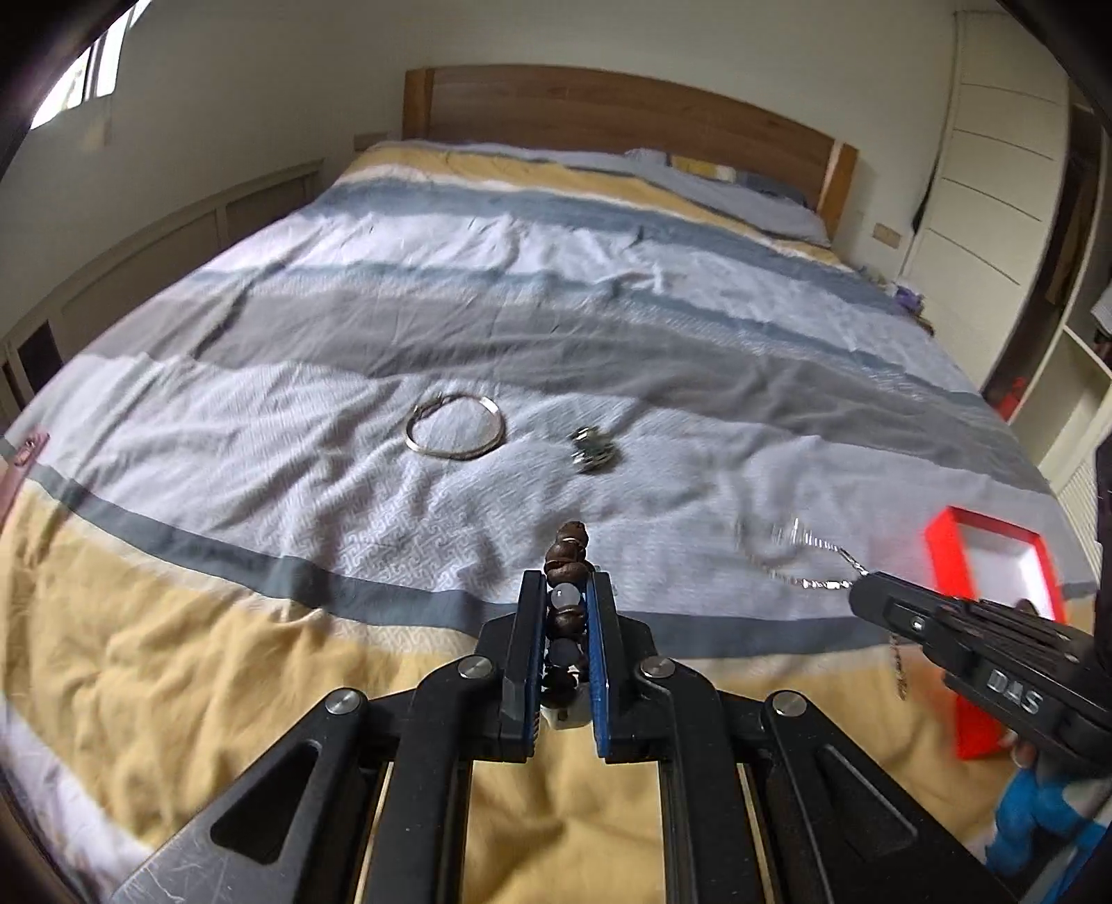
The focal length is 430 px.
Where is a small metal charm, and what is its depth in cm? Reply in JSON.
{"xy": [596, 450], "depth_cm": 29.0}
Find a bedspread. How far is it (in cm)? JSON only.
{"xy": [226, 541], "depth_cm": 19.3}
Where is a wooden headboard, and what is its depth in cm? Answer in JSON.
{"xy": [561, 108], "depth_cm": 118.0}
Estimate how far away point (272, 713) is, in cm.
14.0
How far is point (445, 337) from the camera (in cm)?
36.9
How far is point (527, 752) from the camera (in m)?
0.07
